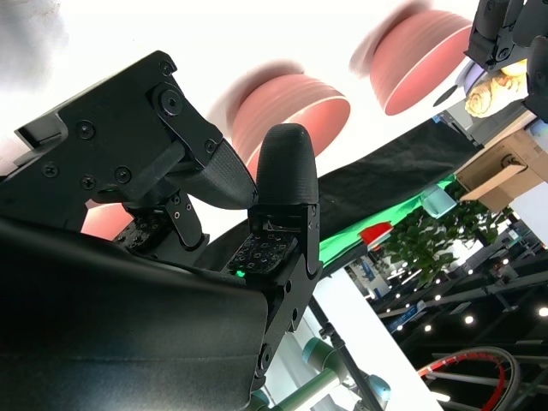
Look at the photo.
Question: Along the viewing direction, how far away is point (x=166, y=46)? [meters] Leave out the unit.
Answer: 0.215

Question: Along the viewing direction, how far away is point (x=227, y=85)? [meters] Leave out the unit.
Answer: 0.281

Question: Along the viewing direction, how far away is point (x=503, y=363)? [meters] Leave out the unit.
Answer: 3.777

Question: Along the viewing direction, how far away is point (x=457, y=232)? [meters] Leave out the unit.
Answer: 3.426

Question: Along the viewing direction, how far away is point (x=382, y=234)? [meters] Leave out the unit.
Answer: 0.994

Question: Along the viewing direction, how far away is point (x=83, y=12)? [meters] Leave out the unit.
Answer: 0.169

